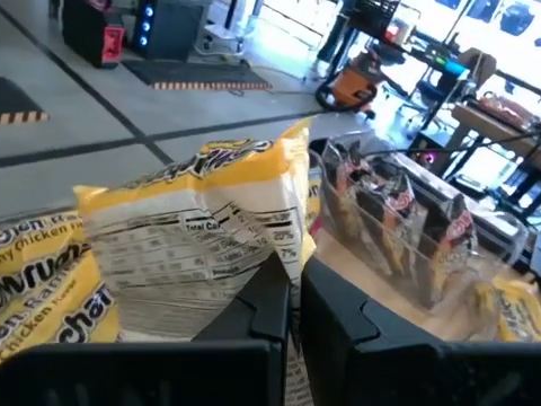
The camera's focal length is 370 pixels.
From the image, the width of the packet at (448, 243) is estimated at 6.4 centimeters.
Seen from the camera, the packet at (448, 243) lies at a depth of 43.4 centimeters.
